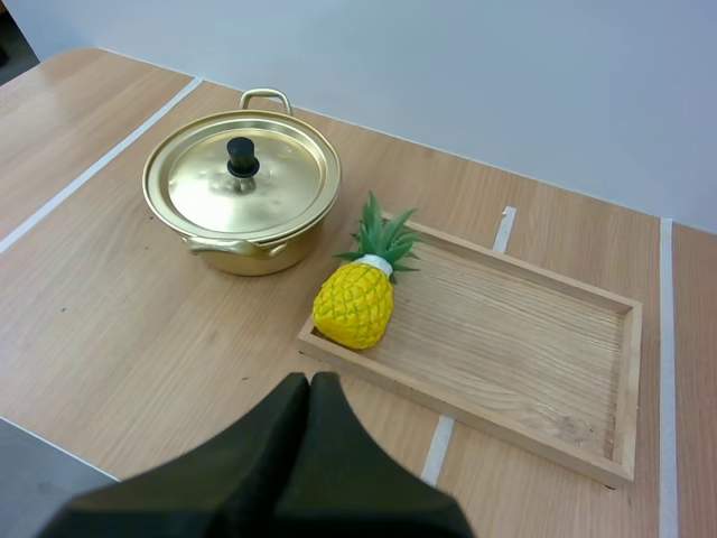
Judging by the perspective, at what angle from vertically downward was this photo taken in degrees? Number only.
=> 36
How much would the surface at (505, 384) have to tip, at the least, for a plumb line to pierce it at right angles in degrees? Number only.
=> 0
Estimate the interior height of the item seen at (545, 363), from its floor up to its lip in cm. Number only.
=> 1.6
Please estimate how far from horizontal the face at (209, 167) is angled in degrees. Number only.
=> 7
